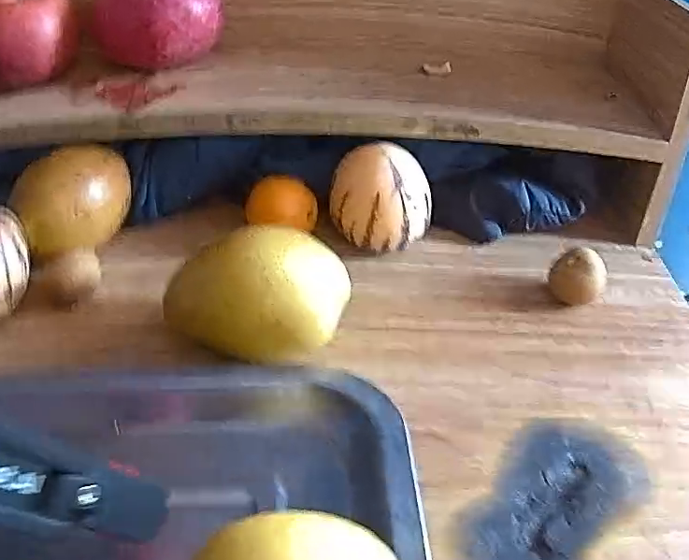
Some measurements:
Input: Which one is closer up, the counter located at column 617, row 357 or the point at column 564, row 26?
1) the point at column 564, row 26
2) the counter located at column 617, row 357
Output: 2) the counter located at column 617, row 357
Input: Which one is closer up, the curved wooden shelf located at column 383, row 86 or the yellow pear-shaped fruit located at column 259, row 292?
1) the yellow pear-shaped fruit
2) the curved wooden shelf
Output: 1) the yellow pear-shaped fruit
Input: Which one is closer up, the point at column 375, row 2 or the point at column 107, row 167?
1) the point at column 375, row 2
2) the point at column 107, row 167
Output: 2) the point at column 107, row 167
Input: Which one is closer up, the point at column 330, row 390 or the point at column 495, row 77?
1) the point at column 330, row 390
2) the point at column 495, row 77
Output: 1) the point at column 330, row 390
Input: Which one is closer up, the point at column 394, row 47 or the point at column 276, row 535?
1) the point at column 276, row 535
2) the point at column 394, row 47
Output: 1) the point at column 276, row 535
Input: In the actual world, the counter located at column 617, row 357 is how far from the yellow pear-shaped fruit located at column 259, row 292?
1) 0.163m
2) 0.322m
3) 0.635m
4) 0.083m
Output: 1) 0.163m
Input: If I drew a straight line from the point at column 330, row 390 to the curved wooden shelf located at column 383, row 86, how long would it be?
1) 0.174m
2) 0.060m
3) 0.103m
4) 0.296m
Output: 1) 0.174m
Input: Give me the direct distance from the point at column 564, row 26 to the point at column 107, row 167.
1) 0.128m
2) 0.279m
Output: 2) 0.279m
